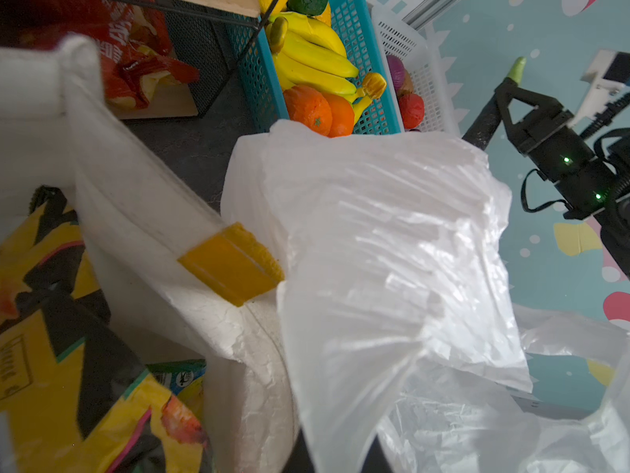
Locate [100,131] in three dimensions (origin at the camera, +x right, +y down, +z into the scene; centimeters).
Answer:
(-6.7, -3.1, 8.8)

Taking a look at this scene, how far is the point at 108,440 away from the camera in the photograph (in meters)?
0.10

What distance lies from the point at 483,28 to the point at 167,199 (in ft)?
2.45

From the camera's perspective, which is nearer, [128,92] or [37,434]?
[37,434]

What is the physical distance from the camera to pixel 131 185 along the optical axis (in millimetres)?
100

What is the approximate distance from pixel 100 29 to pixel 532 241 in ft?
2.52

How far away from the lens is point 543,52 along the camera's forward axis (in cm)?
48.4

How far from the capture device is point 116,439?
0.10 metres

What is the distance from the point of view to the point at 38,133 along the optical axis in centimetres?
10.7

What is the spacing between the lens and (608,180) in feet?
1.01

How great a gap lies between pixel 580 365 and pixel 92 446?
86.2cm

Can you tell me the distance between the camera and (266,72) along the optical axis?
29.3cm

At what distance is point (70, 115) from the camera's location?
90 millimetres

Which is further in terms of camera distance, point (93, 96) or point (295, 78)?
point (295, 78)

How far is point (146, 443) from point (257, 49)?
32.6 centimetres

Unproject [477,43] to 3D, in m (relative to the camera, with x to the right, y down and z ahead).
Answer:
(0.371, -0.412, 0.559)

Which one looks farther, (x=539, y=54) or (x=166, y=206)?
(x=539, y=54)

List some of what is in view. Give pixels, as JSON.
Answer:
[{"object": "film", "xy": [362, 245]}]
